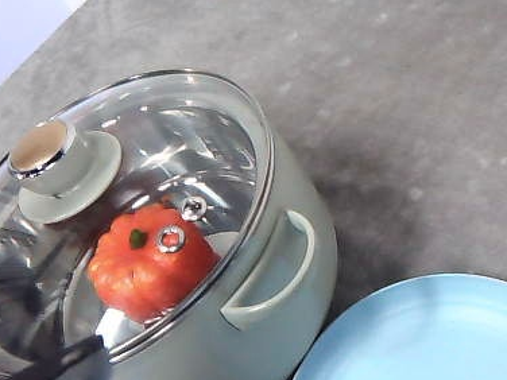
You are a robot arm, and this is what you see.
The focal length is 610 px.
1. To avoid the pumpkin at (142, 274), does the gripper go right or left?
Right
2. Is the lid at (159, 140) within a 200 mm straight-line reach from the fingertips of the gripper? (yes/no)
No
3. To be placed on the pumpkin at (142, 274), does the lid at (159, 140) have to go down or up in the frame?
Down
